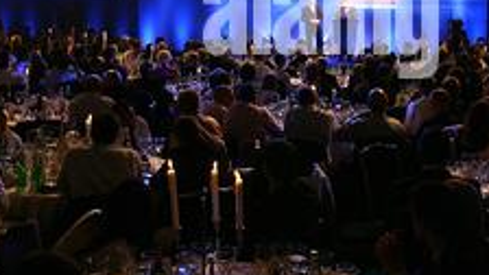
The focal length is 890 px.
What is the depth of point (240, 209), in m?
2.74
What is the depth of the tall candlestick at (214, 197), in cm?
264.6
